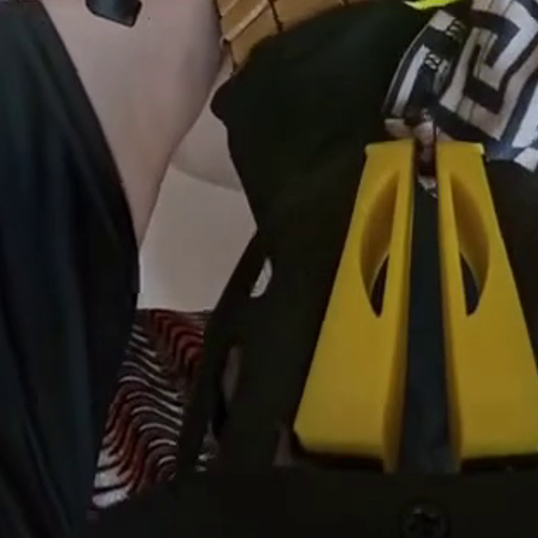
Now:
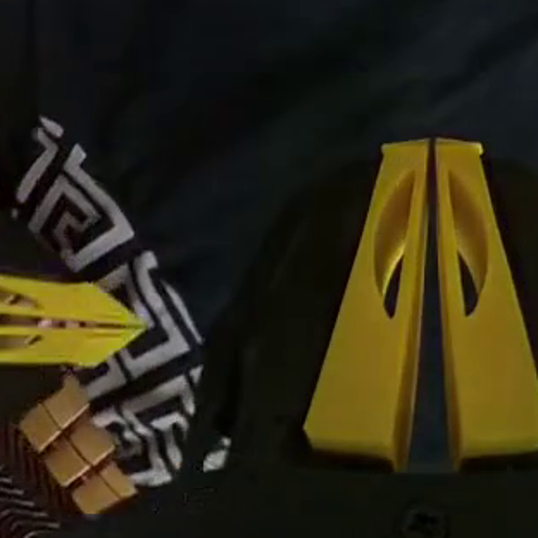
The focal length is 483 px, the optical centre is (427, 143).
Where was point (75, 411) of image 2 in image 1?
hidden
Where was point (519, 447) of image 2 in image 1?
on the gripper
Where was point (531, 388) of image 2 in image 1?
on the gripper
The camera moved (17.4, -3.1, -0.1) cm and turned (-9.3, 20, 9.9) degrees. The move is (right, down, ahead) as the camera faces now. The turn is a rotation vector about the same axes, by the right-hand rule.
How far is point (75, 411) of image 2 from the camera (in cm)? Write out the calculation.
In image 1: hidden, so can't triangulate
Depth ≈ 17.8 cm
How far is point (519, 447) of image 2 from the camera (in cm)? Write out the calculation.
In image 1: it moves with the camera, so can't triangulate
Depth ≈ 5.7 cm
